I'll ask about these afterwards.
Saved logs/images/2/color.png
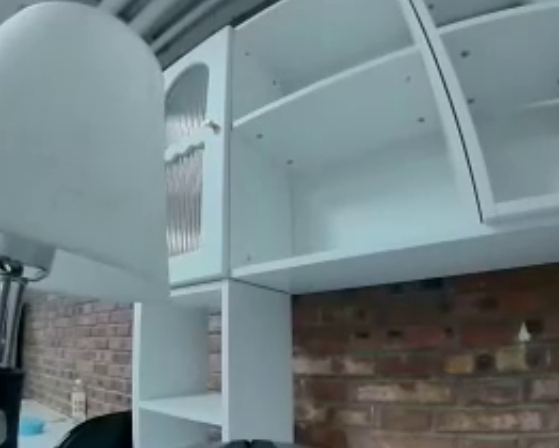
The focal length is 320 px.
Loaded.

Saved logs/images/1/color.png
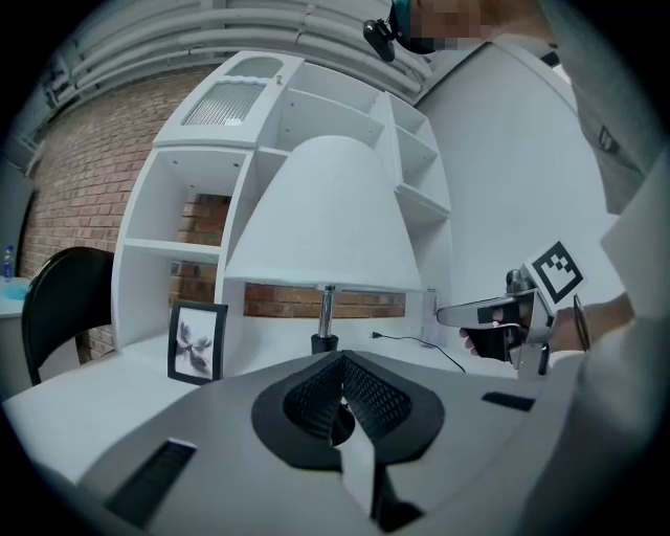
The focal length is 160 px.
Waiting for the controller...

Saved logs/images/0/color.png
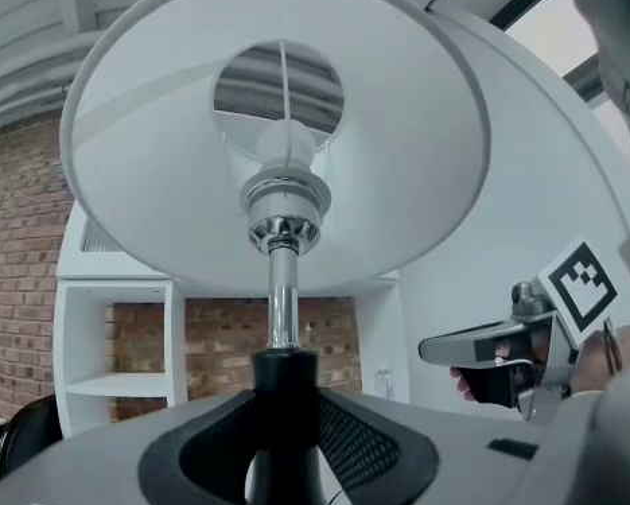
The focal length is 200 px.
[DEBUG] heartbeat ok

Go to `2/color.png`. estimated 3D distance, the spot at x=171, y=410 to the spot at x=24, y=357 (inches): 84.1
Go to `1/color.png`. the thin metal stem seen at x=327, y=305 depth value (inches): 7.4
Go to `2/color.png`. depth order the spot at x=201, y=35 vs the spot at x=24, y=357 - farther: spot at x=24, y=357
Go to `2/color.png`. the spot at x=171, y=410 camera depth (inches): 20.8
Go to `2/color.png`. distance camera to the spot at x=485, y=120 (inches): 24.4
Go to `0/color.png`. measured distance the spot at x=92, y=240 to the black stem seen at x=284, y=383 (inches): 21.8
